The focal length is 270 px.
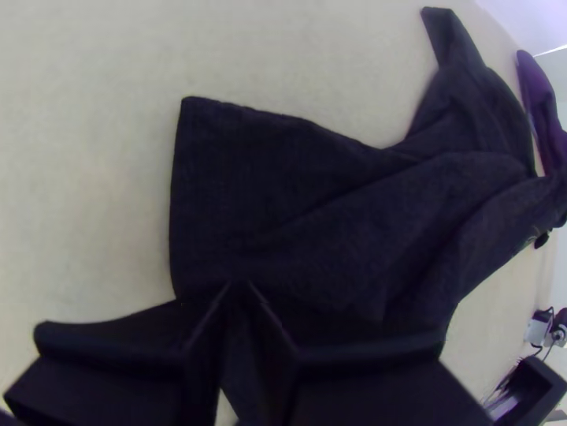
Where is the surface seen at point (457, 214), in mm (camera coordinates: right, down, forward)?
(142, 1, 187)

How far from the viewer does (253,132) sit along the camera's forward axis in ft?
0.46

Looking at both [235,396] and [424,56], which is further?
[424,56]

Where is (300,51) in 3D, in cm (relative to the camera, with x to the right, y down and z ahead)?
(1.4, -10.1, 15.0)

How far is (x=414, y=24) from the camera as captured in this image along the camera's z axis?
19.8 cm

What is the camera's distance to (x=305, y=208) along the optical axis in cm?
15.0

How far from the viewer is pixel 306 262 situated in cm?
14.0

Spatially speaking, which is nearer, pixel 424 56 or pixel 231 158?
pixel 231 158

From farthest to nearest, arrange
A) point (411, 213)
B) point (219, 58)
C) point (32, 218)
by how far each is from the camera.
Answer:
point (411, 213), point (219, 58), point (32, 218)

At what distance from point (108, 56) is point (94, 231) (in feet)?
0.32

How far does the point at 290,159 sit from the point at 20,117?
0.16 m

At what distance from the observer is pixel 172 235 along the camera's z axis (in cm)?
12.6

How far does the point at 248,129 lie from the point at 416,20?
227mm

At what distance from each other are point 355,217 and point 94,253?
0.460 ft

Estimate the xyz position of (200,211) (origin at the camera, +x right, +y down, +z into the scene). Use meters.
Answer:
(-0.041, -0.001, 0.132)

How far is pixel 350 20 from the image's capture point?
166 mm

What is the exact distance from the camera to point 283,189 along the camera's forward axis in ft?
0.48

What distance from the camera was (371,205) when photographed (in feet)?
0.50

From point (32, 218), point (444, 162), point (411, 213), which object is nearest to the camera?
point (32, 218)

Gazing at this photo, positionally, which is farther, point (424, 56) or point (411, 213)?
point (424, 56)

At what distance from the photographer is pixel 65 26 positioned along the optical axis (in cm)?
9.4

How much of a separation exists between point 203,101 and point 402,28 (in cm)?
20.1

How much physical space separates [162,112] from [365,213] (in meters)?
0.12
